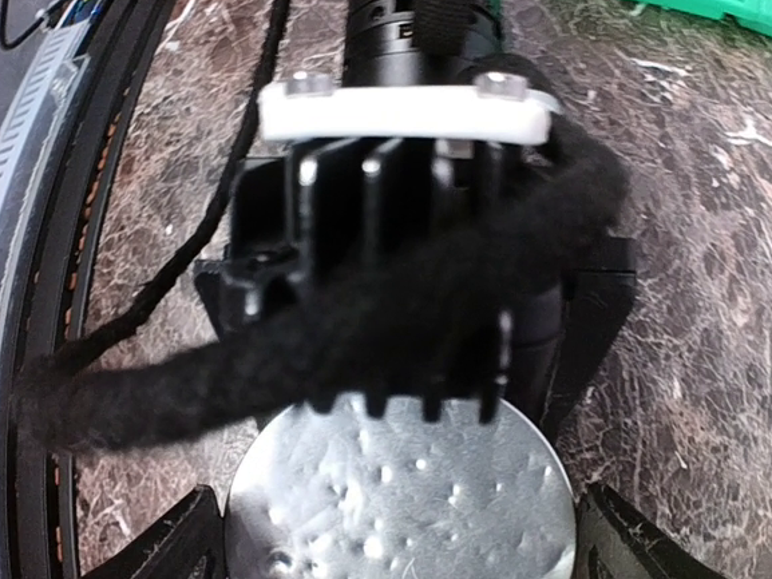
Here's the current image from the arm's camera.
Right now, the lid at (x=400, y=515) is 0.2 centimeters from the gripper tips.
